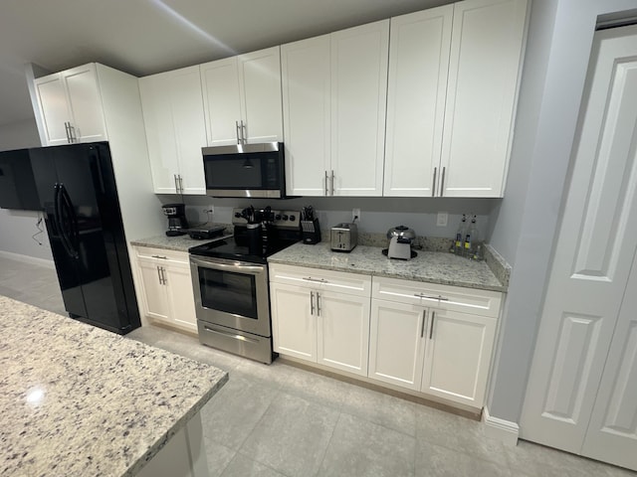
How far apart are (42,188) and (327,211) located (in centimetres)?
282

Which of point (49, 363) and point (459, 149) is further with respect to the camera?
point (459, 149)

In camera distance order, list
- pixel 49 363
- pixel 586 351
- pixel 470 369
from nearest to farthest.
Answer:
pixel 49 363 < pixel 586 351 < pixel 470 369

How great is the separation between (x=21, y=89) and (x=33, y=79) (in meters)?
0.94

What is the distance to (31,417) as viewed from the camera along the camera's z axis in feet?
1.98

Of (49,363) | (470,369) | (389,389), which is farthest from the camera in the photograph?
(389,389)

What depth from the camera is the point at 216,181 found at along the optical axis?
2.32m

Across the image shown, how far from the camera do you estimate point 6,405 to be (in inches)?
25.1

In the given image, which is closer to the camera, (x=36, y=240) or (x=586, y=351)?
(x=586, y=351)

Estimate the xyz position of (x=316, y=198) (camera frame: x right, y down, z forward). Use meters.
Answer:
(-0.02, -0.38, 2.43)

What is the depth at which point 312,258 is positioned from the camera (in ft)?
6.37

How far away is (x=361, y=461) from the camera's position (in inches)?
57.2

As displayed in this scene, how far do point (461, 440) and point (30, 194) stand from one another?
6.14 meters

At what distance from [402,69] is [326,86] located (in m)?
0.52

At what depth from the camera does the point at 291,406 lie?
1806 millimetres

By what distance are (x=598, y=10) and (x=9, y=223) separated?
7831mm

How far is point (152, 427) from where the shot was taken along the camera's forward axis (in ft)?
1.91

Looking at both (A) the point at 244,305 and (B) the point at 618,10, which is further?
(A) the point at 244,305

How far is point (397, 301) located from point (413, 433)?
81 centimetres

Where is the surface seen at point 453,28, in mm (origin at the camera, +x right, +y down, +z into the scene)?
(792, -1237, 1530)

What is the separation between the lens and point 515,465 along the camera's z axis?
1.42 meters

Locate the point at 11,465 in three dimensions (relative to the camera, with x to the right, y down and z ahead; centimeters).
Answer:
(-58, 43, 49)

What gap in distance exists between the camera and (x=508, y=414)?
59.7 inches
